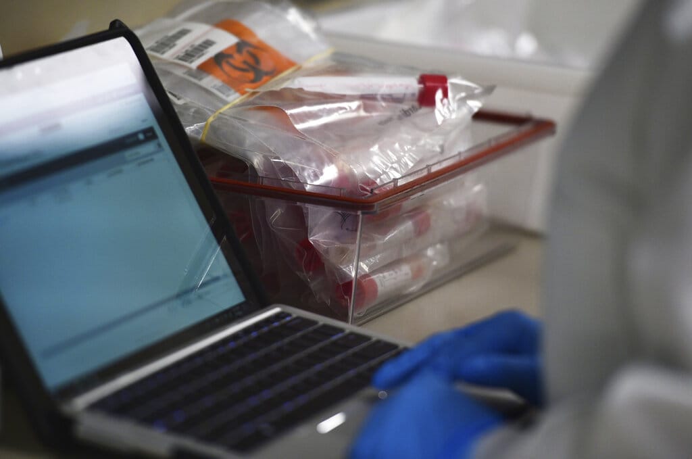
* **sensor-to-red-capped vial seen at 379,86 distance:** 897mm
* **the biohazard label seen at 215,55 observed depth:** 896mm
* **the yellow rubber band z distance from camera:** 885mm
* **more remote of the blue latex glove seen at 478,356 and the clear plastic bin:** The clear plastic bin
